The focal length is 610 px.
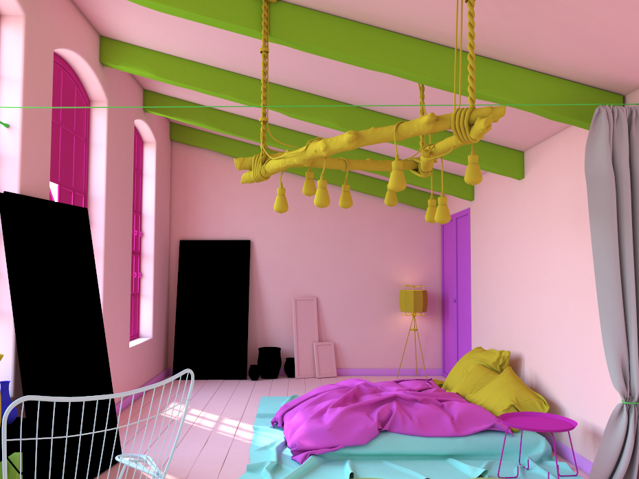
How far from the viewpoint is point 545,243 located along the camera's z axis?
591 centimetres

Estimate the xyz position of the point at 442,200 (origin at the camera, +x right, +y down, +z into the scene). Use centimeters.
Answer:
(78, -25, 389)

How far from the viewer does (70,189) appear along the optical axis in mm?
6131

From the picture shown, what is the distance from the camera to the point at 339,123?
6.44 m

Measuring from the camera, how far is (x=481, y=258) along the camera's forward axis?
7.96 meters

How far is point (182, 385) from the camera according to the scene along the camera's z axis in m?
8.94

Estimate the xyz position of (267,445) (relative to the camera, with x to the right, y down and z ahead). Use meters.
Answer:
(-0.48, 1.92, 5.66)

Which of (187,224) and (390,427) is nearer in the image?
(390,427)

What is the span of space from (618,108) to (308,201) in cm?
630

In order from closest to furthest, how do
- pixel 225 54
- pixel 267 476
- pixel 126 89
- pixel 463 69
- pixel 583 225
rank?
pixel 463 69
pixel 267 476
pixel 583 225
pixel 225 54
pixel 126 89

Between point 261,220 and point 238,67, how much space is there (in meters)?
4.09

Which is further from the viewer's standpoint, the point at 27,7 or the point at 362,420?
the point at 362,420

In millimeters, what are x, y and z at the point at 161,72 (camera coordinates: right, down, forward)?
(-1666, -1756, 6397)

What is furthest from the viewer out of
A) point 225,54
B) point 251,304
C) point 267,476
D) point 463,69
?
point 251,304

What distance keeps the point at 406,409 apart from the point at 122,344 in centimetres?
358

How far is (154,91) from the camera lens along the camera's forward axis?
8.17 meters

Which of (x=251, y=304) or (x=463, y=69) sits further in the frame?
(x=251, y=304)

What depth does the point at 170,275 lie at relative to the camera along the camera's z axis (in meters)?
9.93

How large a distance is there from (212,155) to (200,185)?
0.54 metres

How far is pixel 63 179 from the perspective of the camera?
19.6ft

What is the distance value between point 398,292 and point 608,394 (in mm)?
5432

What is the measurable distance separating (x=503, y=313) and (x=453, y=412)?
6.02 feet

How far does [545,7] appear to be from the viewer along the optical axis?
11.8 ft
